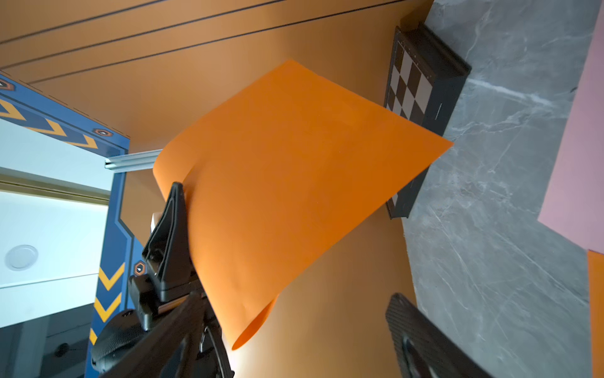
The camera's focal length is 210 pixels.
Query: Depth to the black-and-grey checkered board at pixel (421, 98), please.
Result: 0.289 meters.
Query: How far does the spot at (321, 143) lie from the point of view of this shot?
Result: 0.173 meters.
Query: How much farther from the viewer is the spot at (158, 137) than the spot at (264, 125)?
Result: 0.443 meters.
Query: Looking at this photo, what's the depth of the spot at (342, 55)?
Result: 0.406 meters.
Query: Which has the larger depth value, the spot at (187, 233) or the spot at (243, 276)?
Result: The spot at (187, 233).
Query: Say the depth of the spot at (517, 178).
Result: 0.199 meters.
